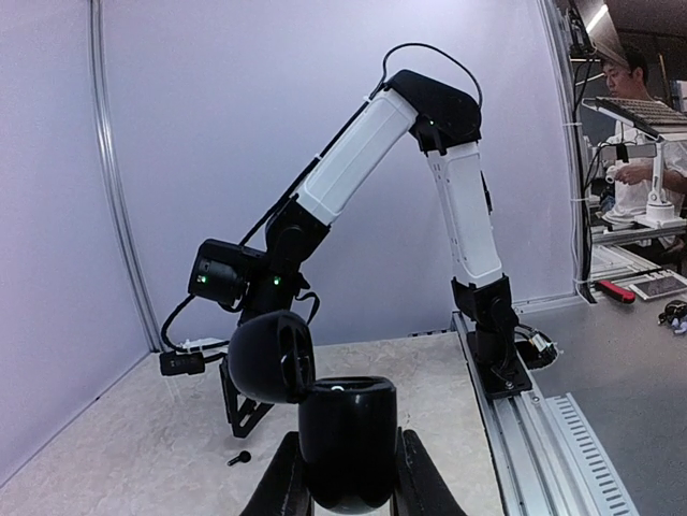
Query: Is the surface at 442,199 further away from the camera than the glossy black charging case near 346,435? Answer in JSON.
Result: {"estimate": true}
